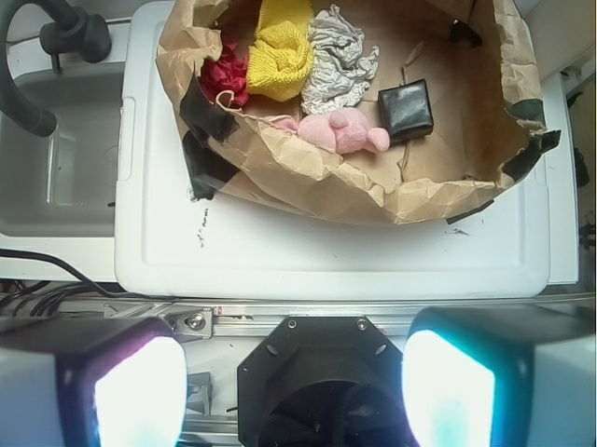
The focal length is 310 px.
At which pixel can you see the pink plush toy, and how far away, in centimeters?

(340, 129), 25 centimetres

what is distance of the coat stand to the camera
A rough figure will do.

There isn't a coat stand in this view.

